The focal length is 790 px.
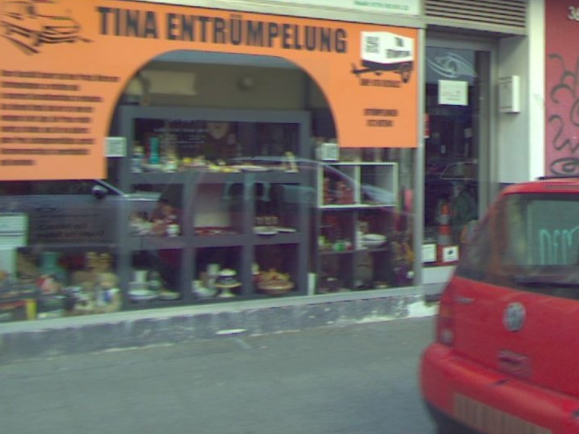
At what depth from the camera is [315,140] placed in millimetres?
6470

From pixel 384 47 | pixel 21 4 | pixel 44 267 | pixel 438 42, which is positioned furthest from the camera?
pixel 438 42

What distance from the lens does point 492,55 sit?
7195mm

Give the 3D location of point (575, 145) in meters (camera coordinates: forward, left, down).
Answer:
(7.10, -2.69, -0.63)

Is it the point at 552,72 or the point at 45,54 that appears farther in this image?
the point at 552,72

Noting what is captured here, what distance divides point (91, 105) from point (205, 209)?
125 centimetres

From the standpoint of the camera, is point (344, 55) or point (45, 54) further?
point (344, 55)

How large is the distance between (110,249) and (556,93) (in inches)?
161

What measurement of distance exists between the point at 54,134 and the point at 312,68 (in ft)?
6.28

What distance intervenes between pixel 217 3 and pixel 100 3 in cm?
80

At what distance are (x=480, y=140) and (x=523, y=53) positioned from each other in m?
0.97

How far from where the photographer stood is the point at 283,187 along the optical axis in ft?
21.2

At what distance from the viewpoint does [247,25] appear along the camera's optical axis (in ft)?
19.2

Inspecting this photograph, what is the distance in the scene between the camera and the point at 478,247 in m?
3.59

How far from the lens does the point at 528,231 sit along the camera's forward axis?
3.22 meters

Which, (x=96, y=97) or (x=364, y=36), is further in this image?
(x=364, y=36)

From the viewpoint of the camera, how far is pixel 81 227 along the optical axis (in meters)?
6.81

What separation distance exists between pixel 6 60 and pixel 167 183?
138 cm

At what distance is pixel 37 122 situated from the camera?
213 inches

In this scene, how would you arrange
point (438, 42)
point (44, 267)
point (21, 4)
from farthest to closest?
point (438, 42)
point (44, 267)
point (21, 4)

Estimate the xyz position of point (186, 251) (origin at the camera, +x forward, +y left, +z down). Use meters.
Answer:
(7.00, 0.84, 0.27)

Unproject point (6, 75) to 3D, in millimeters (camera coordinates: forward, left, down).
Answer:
(5318, 1781, -884)

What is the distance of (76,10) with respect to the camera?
543 centimetres
